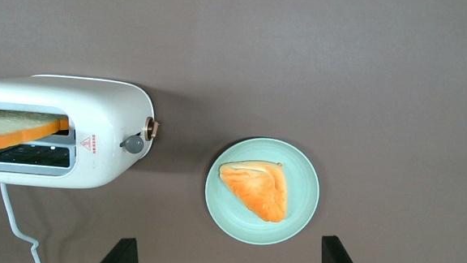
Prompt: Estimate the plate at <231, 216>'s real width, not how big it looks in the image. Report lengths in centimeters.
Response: 20.3 cm

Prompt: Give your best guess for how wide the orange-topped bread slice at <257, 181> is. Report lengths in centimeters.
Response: 9.3 cm

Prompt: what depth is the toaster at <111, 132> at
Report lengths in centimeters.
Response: 38.7 cm

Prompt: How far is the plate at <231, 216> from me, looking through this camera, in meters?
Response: 0.574 m

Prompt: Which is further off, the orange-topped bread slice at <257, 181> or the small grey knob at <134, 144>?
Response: the orange-topped bread slice

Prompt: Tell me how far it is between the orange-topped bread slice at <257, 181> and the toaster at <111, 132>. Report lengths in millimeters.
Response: 243 mm

